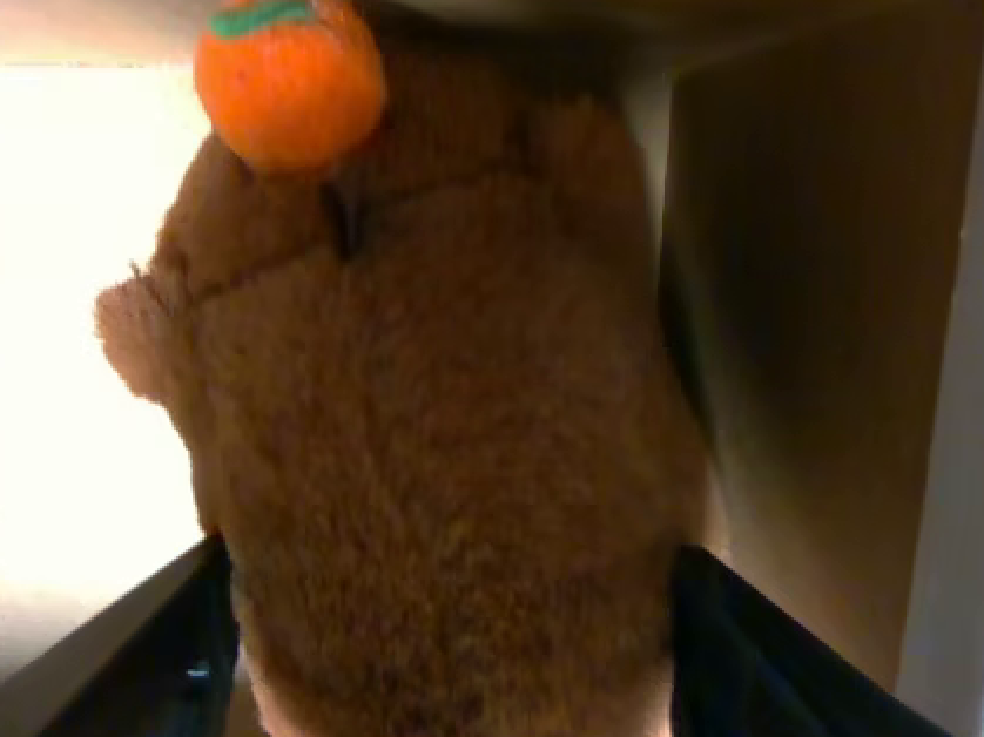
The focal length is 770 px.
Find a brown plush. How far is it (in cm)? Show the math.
Location: (391, 341)
Edges: (192, 467), (664, 362)
Size in pixels = sqrt((664 - 192)^2 + (467 - 362)^2) = 484 px
Actual size: about 6.0 cm
Distance = focal length * actual size / size in pixels = 770 * 6.0 / 484 = 9.5 cm
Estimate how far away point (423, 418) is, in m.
0.086
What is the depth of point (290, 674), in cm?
8.5
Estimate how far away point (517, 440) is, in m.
0.087
